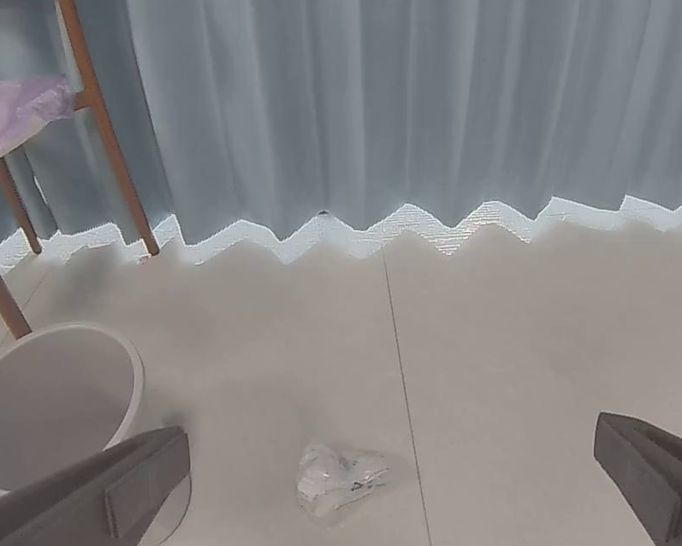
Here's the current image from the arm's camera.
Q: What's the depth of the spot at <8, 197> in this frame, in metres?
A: 0.925 metres
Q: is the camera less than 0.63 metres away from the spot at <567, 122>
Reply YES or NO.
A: NO
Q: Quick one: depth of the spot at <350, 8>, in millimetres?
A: 664 millimetres
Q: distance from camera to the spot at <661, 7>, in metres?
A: 0.640 metres
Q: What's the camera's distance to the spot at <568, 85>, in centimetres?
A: 75.3 centimetres
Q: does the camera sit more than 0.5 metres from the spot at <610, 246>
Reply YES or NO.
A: YES
